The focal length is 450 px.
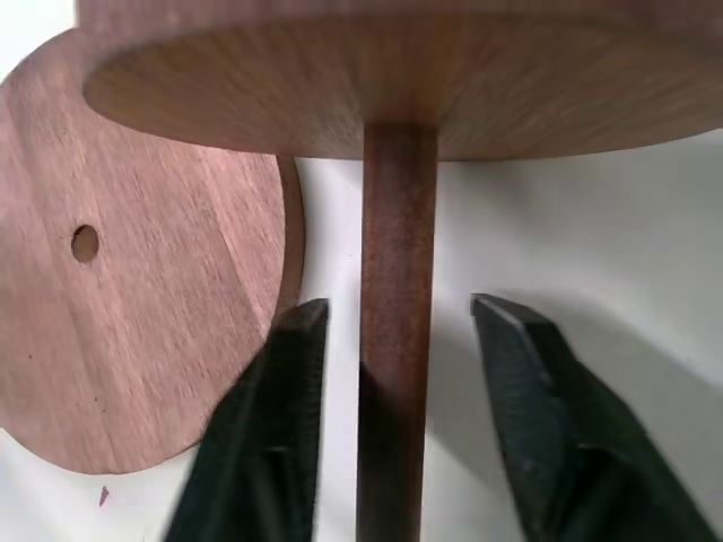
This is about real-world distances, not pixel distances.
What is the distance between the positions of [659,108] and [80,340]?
17.5cm

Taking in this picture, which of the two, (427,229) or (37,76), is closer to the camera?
(427,229)

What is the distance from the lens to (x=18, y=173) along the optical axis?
16.7 centimetres

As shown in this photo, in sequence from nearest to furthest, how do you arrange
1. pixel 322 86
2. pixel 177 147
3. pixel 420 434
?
pixel 322 86 → pixel 420 434 → pixel 177 147

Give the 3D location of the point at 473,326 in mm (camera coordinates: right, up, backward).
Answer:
(31, -15, -116)

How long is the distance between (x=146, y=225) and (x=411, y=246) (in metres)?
0.105

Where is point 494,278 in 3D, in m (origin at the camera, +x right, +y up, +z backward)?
(0.036, -0.002, -0.115)

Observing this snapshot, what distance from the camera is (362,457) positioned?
0.085m

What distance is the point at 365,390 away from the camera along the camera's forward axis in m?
0.084

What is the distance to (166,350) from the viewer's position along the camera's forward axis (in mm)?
144

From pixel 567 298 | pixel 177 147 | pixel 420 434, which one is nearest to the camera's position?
pixel 420 434

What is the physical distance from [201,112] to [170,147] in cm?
8.0

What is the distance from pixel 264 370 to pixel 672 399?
9.8cm

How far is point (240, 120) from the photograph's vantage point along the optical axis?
0.262 ft

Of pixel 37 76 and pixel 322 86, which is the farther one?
pixel 37 76

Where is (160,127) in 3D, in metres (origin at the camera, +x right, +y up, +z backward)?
(-0.038, 0.028, -0.086)

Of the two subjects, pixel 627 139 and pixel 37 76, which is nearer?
pixel 627 139

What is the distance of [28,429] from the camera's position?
6.41 inches

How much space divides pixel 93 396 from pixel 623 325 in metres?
0.166

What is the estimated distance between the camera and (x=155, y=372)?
0.146 metres

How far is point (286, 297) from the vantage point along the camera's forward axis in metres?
0.135

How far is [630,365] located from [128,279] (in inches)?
5.94

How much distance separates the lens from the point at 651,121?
0.072 meters
